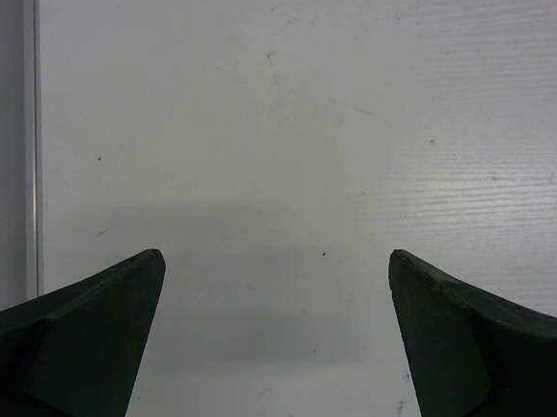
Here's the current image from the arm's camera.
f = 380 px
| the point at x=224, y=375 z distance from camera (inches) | 10.1 |
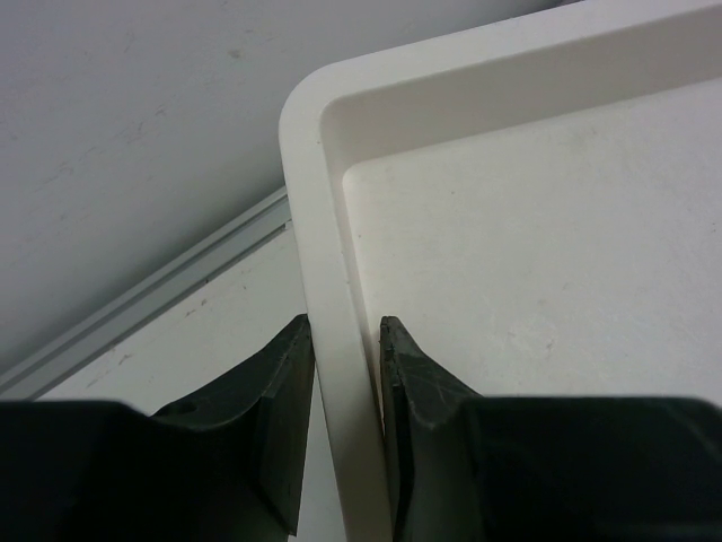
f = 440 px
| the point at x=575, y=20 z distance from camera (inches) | 5.8 |
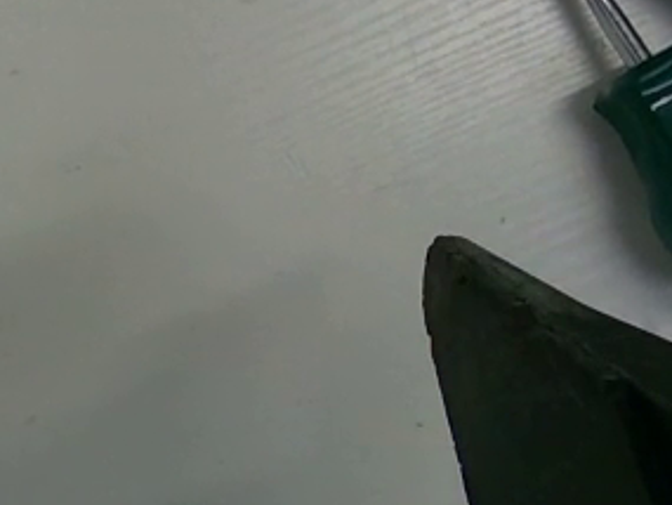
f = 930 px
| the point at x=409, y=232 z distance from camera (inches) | 9.2 |
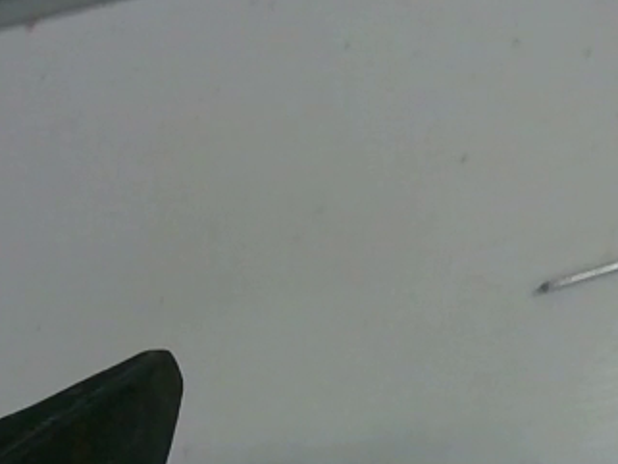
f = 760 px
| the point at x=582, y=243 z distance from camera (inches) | 16.1 |
